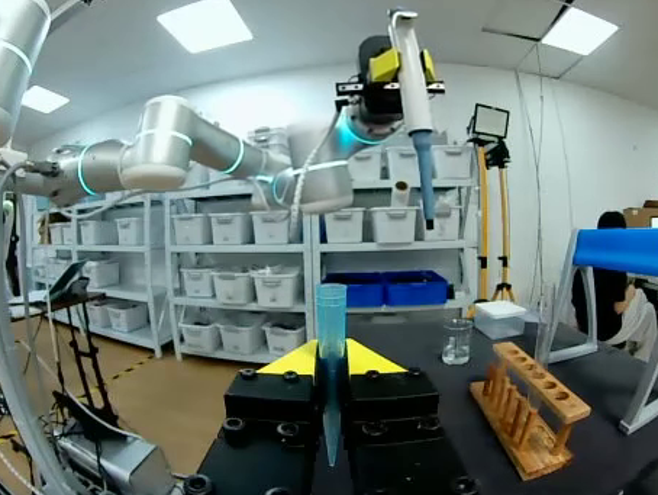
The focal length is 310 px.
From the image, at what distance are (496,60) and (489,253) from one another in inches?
72.79

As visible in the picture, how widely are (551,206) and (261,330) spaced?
2820mm

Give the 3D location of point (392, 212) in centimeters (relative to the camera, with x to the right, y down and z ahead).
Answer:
(39.9, -21.9, 190.4)

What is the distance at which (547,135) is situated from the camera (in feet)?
7.540

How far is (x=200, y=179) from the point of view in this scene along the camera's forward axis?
85.83 inches

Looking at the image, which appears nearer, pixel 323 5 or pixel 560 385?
pixel 560 385

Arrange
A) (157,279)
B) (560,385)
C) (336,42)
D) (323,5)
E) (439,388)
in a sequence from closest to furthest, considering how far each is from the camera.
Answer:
1. (560,385)
2. (439,388)
3. (323,5)
4. (336,42)
5. (157,279)

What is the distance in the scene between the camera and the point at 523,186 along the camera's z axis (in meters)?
2.348

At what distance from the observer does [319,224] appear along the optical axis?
2112 mm

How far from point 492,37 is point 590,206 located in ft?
6.334

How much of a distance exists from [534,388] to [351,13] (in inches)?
95.38

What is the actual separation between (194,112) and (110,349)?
9.194ft

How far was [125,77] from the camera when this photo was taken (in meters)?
2.261

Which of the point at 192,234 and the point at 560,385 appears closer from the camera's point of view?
the point at 560,385

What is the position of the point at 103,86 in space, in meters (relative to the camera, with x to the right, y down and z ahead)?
(-2.470, -1.701, 2.300)

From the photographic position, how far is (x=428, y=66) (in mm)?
251

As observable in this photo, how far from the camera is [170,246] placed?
2.216 metres

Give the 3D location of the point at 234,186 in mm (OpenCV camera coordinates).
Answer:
(-700, -443, 2148)

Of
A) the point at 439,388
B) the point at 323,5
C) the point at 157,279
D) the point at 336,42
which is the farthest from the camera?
the point at 157,279

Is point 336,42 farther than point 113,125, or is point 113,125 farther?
point 113,125

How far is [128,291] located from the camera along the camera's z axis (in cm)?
241.8

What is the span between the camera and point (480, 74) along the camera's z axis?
92.63 inches

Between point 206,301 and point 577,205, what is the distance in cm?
350.4
